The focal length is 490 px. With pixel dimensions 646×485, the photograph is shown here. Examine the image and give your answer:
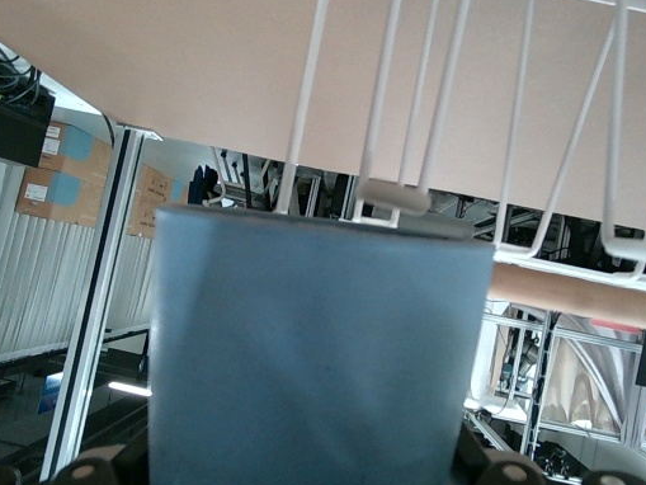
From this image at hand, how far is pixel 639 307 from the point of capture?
171 millimetres

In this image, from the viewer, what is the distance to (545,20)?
0.301 m

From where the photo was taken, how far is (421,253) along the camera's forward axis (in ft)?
0.296

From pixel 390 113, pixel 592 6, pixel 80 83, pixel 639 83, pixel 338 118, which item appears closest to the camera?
pixel 592 6

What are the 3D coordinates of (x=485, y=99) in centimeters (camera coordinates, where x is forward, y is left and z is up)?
(43.7, -14.7, 12.9)

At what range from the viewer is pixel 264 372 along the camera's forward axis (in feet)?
0.300

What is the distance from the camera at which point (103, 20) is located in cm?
44.9

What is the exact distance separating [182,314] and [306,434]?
33 millimetres

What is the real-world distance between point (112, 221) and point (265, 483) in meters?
0.861

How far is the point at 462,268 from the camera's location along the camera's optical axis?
0.094 meters

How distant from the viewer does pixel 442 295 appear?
0.305 feet

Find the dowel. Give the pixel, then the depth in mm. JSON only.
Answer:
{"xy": [618, 305], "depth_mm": 171}

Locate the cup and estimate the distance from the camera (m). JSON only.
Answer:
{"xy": [314, 352], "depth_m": 0.091}

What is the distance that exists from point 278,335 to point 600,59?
12.63 inches

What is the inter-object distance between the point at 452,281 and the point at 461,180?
0.699 meters

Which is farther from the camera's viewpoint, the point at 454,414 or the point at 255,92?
the point at 255,92

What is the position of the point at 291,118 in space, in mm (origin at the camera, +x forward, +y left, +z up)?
(619, 39, 155)

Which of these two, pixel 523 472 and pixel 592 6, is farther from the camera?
pixel 592 6

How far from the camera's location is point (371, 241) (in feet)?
0.289
